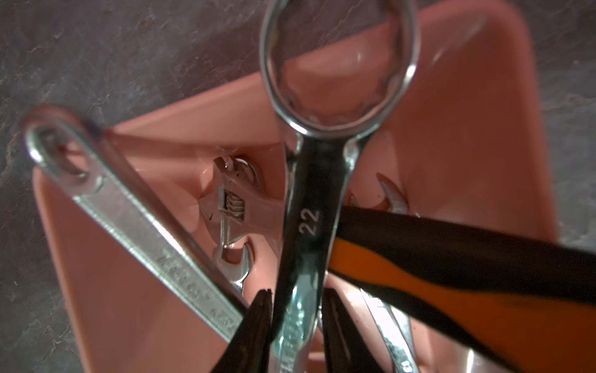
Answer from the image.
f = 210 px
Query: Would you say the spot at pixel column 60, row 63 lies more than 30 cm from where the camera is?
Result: No
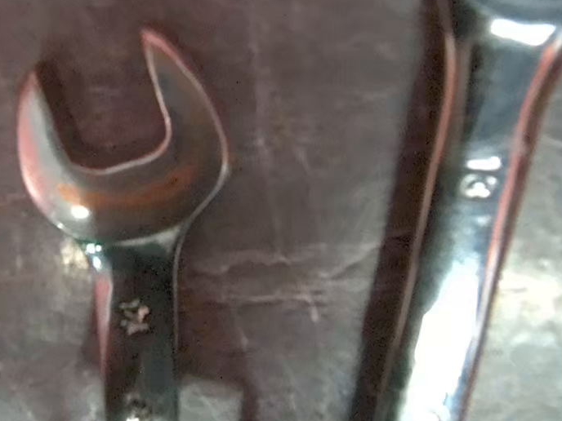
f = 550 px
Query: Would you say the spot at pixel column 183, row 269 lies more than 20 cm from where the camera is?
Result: No
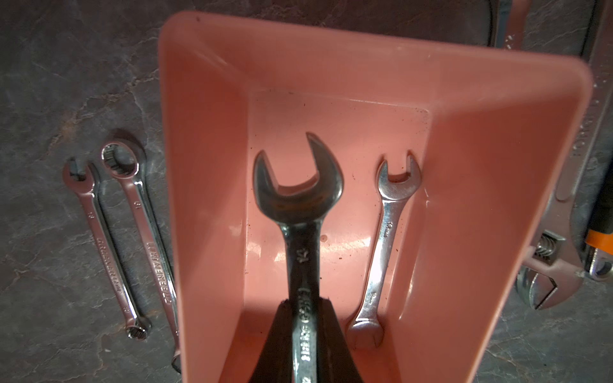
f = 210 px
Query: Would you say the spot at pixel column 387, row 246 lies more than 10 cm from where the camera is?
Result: Yes
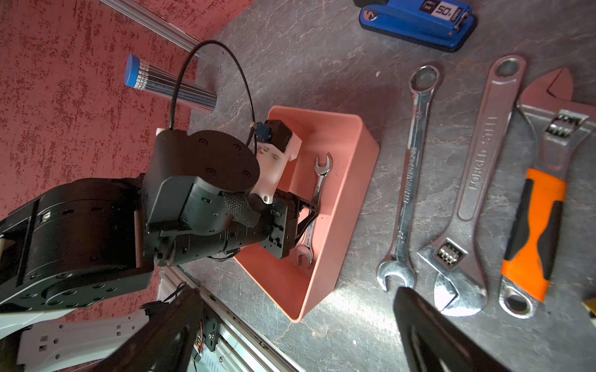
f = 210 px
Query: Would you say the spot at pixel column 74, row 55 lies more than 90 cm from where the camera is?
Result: No
